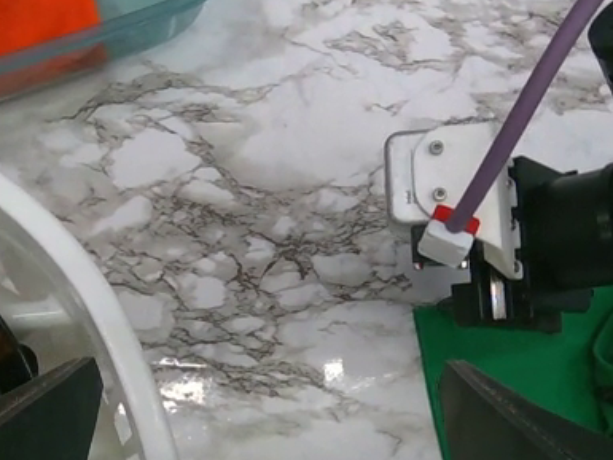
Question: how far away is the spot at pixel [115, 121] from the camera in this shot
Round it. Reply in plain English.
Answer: The camera is 17 inches from the spot at pixel [115, 121].

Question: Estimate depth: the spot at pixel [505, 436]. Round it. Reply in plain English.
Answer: Depth: 4 inches.

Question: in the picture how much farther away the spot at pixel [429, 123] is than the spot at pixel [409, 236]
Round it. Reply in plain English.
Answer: Roughly 8 inches.

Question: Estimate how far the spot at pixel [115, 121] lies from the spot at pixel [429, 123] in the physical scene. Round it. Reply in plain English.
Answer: 9 inches or so.

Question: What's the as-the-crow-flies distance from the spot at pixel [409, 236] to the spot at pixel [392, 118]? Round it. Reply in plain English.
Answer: Looks like 9 inches.

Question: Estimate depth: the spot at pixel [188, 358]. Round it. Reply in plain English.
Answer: Close to 15 inches.

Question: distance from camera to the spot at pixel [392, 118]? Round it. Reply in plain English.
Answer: Around 18 inches.

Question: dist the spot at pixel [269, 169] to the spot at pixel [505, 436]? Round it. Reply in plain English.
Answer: They're about 14 inches apart.

